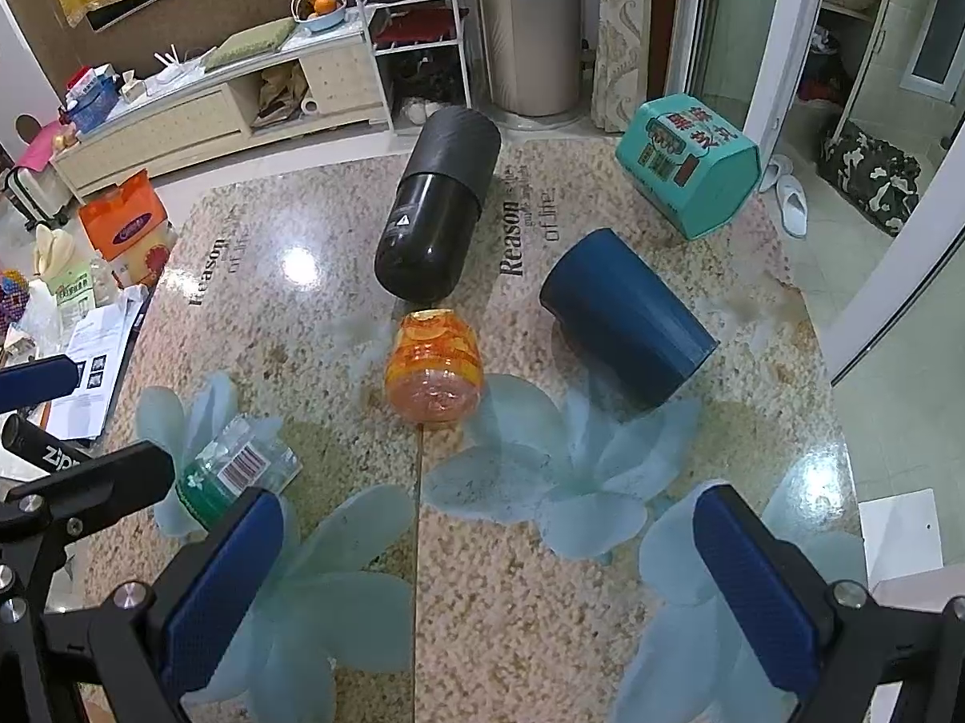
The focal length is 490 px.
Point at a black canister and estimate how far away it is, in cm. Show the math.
Location: (444, 185)
Endpoints: (397, 191), (477, 217)
Apparent size = √((477 − 397)² + (217 − 191)²) = 84 px
Real size ≈ 6.7 cm
Depth = focal length × real size ÷ apparent size = 490 × 6.7 ÷ 84 = 39.1 cm
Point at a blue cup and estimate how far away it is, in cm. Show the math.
Location: (622, 318)
Endpoints: (562, 257), (685, 380)
Apparent size = √((685 − 562)² + (380 − 257)²) = 174 px
Real size ≈ 11.2 cm
Depth = focal length × real size ÷ apparent size = 490 × 11.2 ÷ 174 = 31.5 cm
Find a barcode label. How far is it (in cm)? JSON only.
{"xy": [248, 462], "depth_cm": 28.2}
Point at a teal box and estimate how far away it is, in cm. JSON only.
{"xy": [684, 156], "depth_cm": 34.0}
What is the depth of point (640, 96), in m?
1.451
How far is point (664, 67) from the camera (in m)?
1.384
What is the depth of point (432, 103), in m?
1.652
